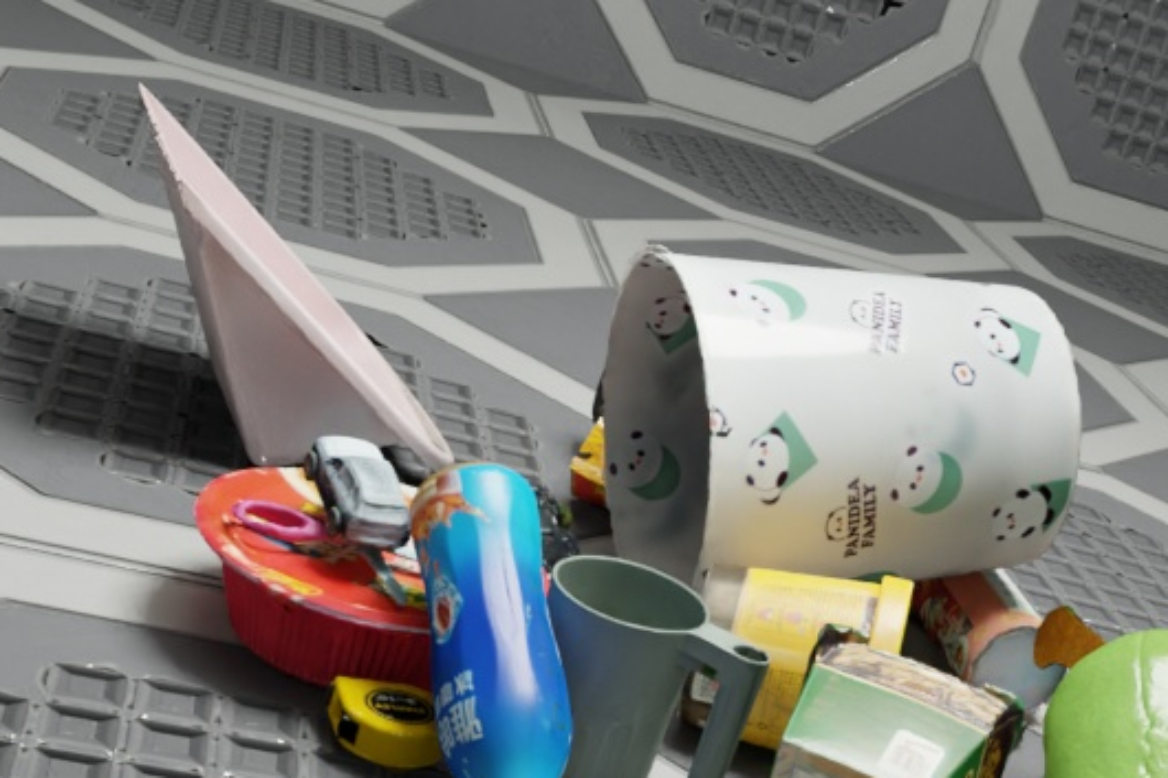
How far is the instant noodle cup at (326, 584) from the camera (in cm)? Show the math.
Edges: (222, 577), (427, 579)
True size ≈ 11.1 cm
Apparent size = √((427 − 222)² + (579 − 577)²) = 205 px
Focal length ≈ 2020 px
Depth = focal length × true size ÷ apparent size = 2020 × 11.1 ÷ 205 = 109.4 cm
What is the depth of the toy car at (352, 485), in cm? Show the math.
Edges: (339, 435), (386, 550)
True size ≈ 6.5 cm
Apparent size = √((386 − 339)² + (550 − 435)²) = 124 px
Depth = focal length × true size ÷ apparent size = 2020 × 6.5 ÷ 124 = 105.9 cm
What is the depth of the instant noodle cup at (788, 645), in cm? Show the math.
Edges: (685, 721), (914, 584)
True size ≈ 15.1 cm
Apparent size = √((914 − 685)² + (721 − 584)²) = 267 px
Depth = focal length × true size ÷ apparent size = 2020 × 15.1 ÷ 267 = 114.2 cm
